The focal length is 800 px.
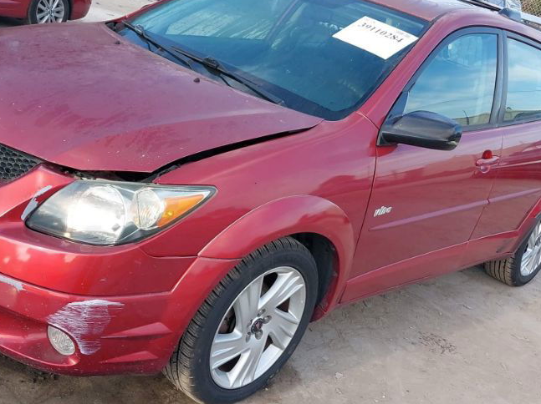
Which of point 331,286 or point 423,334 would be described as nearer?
point 331,286

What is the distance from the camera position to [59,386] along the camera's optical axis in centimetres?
320

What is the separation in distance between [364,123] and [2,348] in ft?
5.64

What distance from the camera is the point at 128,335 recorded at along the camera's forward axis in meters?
2.78

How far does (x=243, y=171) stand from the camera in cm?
291

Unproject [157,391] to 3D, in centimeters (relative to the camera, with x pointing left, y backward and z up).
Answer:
(47, -334, -79)

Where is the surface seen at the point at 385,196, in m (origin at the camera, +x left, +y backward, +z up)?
(-0.51, -3.55, 0.02)

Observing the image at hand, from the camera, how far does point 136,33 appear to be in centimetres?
409

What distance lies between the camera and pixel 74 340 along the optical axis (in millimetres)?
2722

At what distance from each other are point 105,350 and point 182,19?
2.06m

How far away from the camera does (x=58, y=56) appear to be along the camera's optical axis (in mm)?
3450

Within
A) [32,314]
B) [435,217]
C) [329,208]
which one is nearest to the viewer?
[32,314]

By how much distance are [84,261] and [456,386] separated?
88.7 inches

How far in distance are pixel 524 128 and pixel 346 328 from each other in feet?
4.96

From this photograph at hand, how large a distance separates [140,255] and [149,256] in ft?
0.11

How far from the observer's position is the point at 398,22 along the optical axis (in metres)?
3.93

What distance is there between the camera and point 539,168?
15.8 feet

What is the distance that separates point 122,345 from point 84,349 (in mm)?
135

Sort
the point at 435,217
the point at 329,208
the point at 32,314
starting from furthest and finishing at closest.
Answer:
the point at 435,217 → the point at 329,208 → the point at 32,314

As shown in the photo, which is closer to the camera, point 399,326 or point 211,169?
point 211,169

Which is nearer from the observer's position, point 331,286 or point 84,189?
point 84,189

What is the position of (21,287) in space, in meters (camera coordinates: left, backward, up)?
(0.84, -2.65, -0.29)

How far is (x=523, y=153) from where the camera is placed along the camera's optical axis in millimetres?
4542
